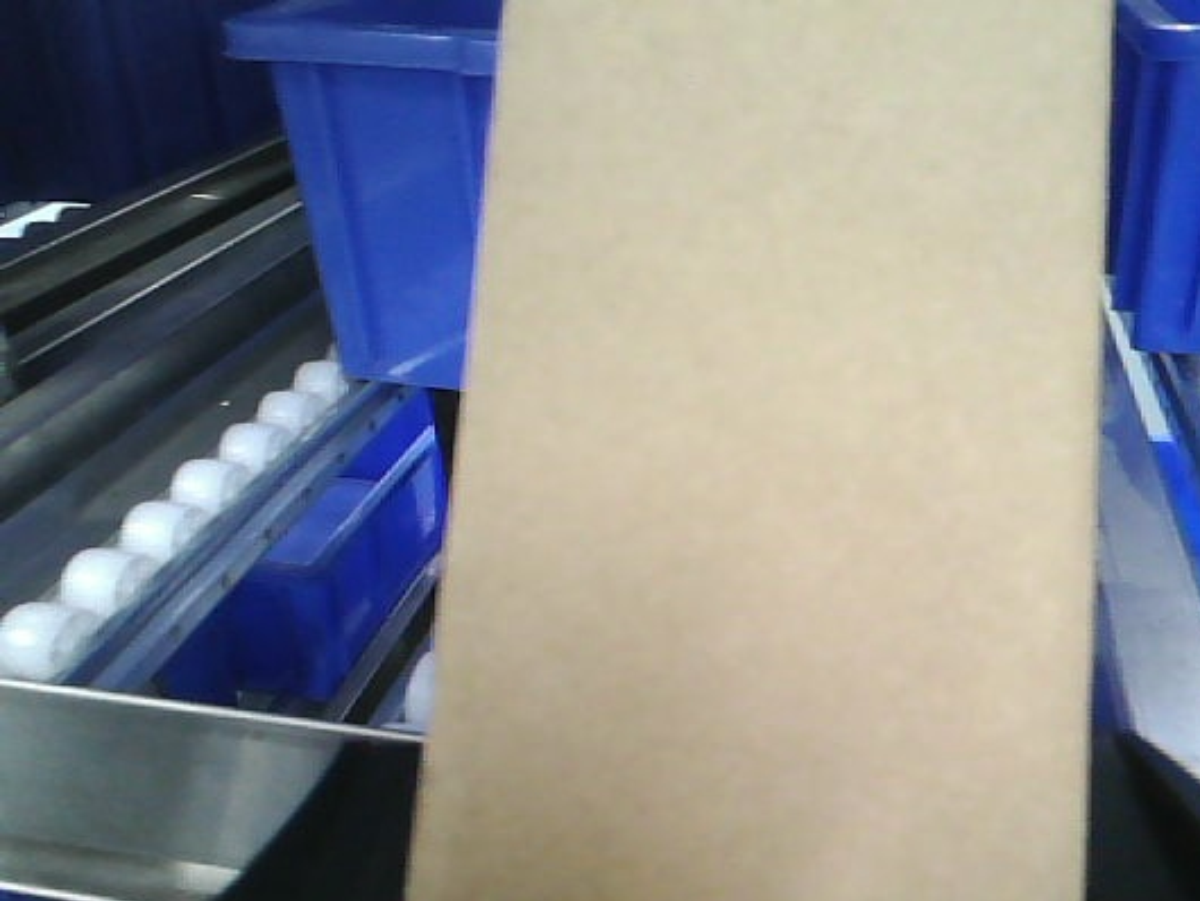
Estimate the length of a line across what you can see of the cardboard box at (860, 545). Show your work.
Actual size ≈ 5.0 cm
Endpoints: (449, 532), (1092, 553)
Apparent size = √((1092 - 449)² + (553 - 532)²) = 643 px
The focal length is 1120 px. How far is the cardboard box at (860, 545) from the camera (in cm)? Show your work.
Distance = focal length × actual size / apparent size = 1120 × 5.0 / 643 = 8.7 cm
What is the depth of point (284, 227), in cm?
78.4
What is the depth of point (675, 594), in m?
0.09
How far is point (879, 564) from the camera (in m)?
0.09
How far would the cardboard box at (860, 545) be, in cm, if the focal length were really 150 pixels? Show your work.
Distance = focal length × actual size / apparent size = 150 × 5.0 / 643 = 1.2 cm
